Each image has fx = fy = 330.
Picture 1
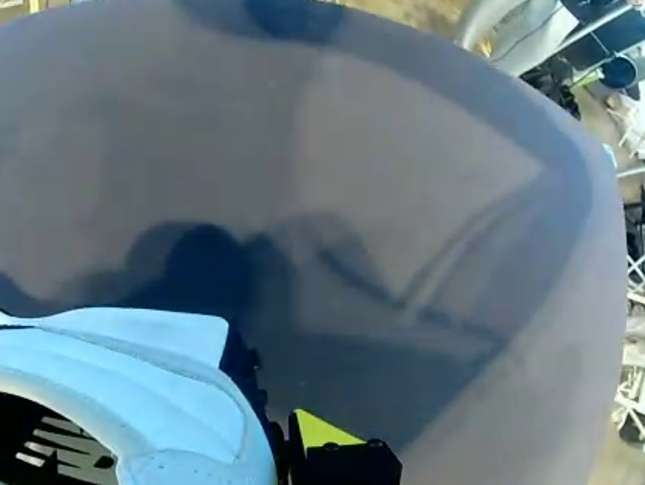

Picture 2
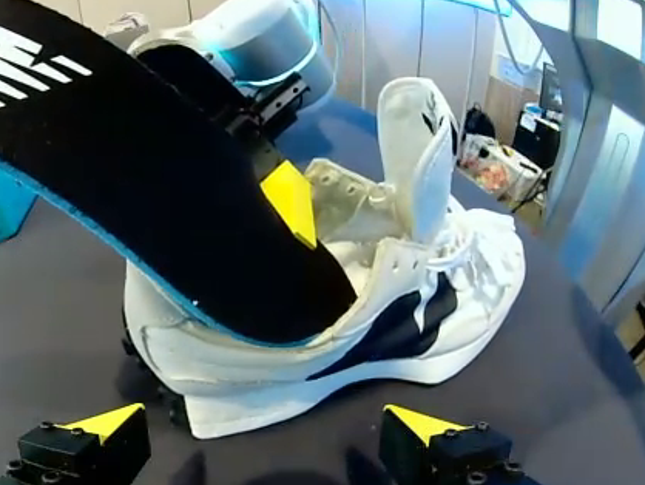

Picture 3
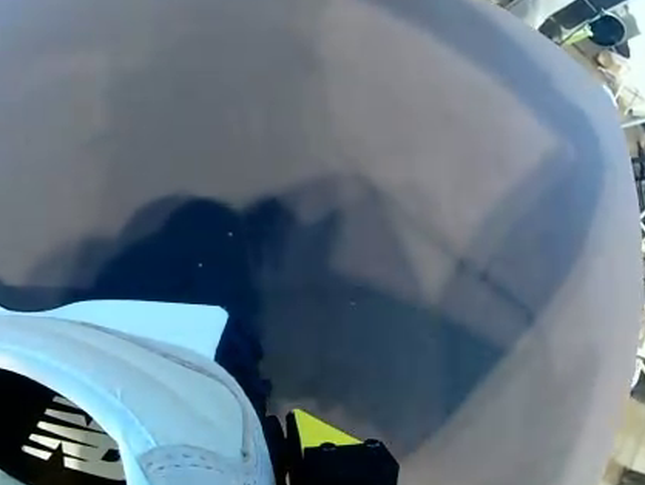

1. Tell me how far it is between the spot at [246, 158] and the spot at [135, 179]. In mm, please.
Around 61 millimetres.
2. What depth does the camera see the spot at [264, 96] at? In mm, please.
175 millimetres or so.
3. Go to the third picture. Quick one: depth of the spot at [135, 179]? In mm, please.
It's about 149 millimetres away.
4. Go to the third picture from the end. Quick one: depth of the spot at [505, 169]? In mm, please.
Close to 273 millimetres.
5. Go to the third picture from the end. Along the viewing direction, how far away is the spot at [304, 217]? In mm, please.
I'd say 204 millimetres.
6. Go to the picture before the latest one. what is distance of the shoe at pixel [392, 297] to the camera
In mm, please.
147 millimetres, roughly.
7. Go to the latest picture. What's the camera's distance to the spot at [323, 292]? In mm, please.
173 millimetres.
